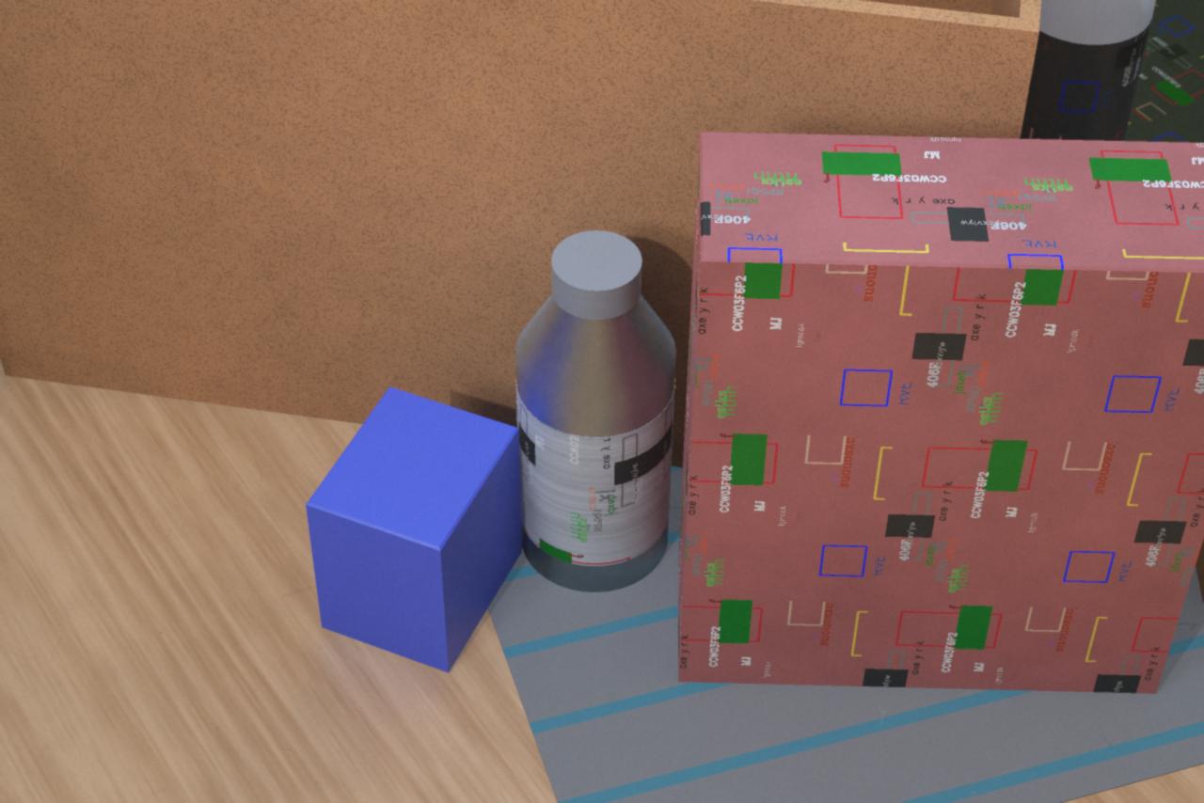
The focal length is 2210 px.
- Would the surface at <678, 583> be farther from the viewpoint than the surface at <984, 24>? Return a boolean.
= True
- From the camera, how far is the surface at <682, 356> (inches)?
= 32.1
- What's the 3D distance the box near <417, 527> to the surface at <682, 356> (inches)?
= 5.1
- What depth does the camera see the surface at <815, 409> at (inches)?
= 26.9
- How far are the surface at <815, 409> and the bottle near <595, 420> from each other (inches)?
= 3.7
- What's the distance from my viewpoint to the bottle near <595, 420> (inches)?
= 29.5
